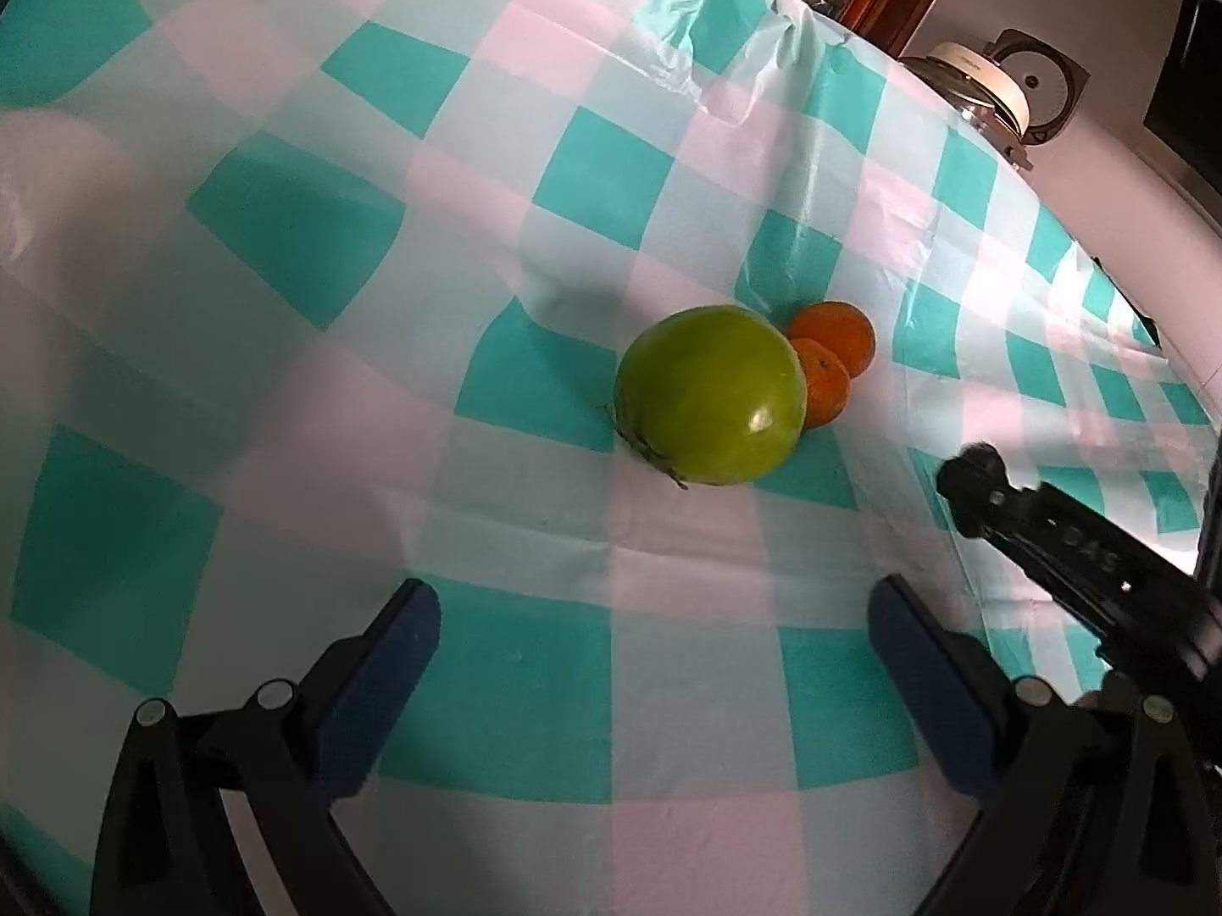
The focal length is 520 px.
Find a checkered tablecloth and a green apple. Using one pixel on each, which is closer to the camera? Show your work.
Checkered tablecloth: at (318, 236), depth ≈ 10.9 cm
Green apple: at (712, 396), depth ≈ 14.7 cm
Compare the depths: 10.9 < 14.7
Closer: checkered tablecloth
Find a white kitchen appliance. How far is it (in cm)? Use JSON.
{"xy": [997, 82], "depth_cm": 61.2}
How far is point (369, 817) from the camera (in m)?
0.079
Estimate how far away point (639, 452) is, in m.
0.183
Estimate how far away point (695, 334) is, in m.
0.152
